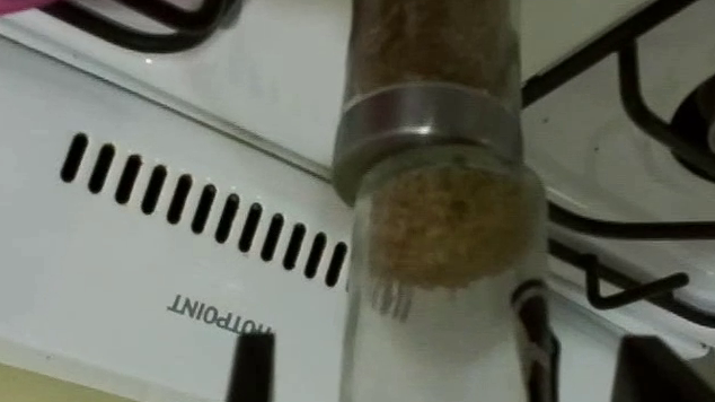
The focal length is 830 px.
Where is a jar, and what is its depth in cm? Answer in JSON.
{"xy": [446, 368], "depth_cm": 16.0}
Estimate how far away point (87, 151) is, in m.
0.306
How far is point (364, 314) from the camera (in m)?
0.173
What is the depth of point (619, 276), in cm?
40.0
